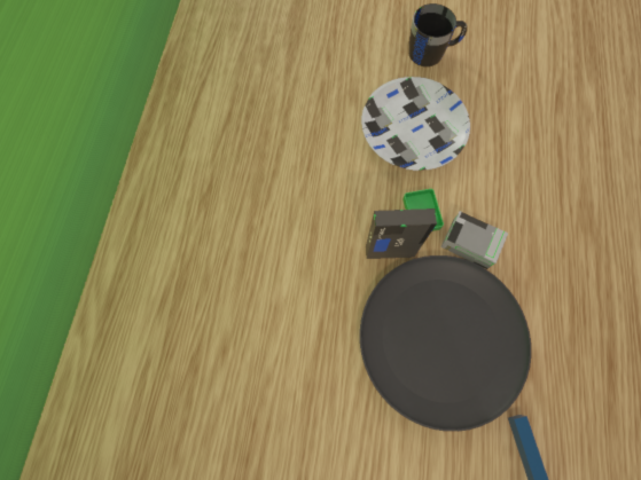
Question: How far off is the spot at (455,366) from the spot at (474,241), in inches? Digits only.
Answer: 7

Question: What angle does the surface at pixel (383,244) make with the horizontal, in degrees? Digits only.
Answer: 90

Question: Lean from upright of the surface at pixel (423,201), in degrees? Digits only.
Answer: 89

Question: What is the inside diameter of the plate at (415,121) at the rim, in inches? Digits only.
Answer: 7

